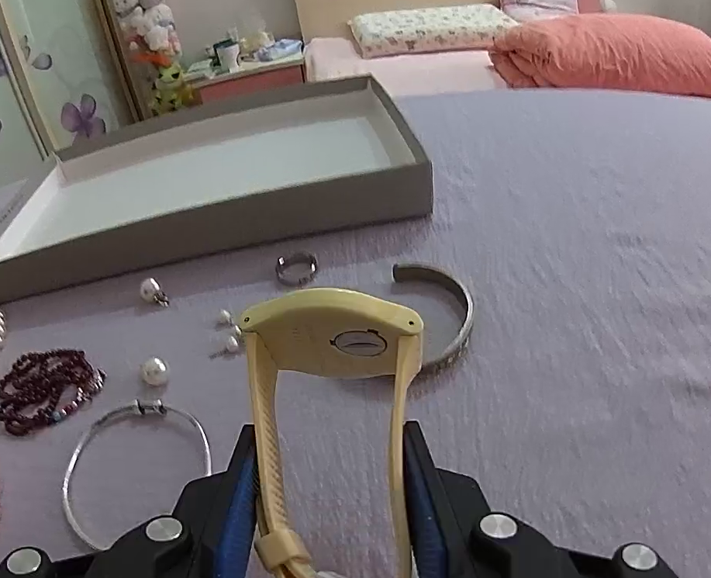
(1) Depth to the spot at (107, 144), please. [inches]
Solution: 16.1
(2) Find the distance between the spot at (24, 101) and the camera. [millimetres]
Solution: 1211
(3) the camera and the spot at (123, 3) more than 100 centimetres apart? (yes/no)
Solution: yes
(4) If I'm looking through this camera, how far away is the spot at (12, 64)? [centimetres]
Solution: 112.0
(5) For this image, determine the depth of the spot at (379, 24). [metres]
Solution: 1.710
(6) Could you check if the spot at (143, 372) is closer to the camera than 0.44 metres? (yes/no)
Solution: yes
